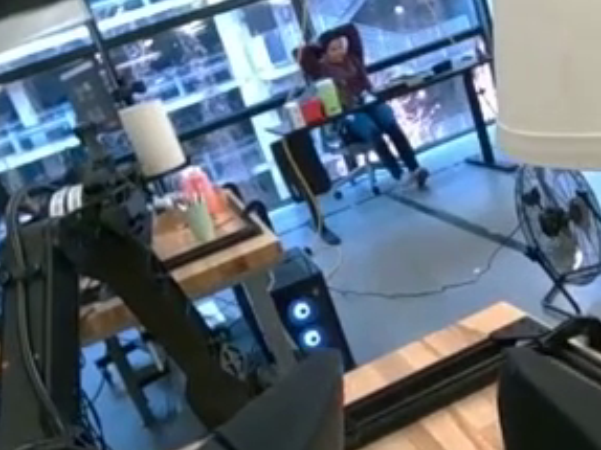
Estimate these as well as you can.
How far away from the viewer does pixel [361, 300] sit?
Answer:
336.6 cm
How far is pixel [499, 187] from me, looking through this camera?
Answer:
430.4 cm
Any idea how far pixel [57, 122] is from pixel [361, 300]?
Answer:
258.5 cm
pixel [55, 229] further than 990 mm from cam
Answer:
no
